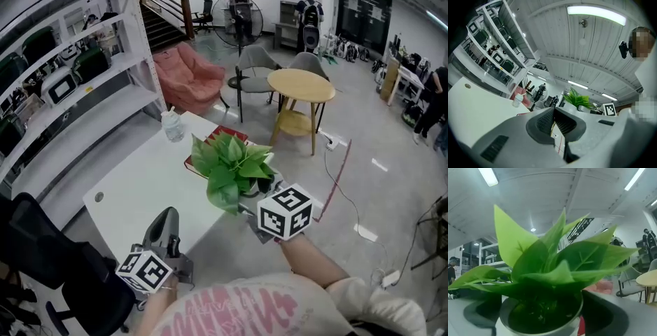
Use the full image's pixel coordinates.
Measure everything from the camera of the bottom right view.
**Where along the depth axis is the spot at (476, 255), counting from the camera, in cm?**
390.9

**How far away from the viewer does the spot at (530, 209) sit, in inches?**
79.6

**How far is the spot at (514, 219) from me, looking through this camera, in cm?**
213.5

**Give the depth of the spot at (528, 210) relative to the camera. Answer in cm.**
202.6

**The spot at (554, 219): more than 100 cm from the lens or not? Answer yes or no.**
yes

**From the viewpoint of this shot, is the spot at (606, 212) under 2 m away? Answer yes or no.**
no

